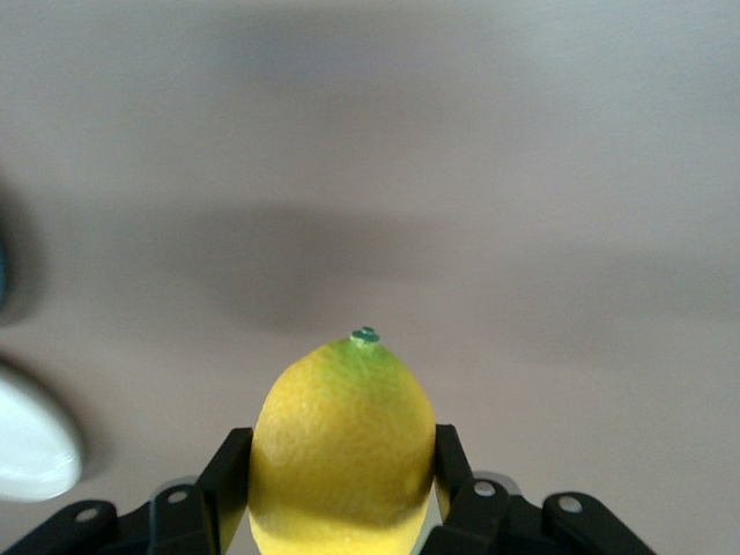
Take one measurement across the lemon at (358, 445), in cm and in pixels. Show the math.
Physical size ≈ 5.6 cm
Opposite edges: (252, 445), (434, 445)
Apparent size = 434 - 252 = 182 px
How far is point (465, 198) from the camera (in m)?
0.25
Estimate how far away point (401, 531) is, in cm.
12.8
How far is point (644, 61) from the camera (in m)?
0.20
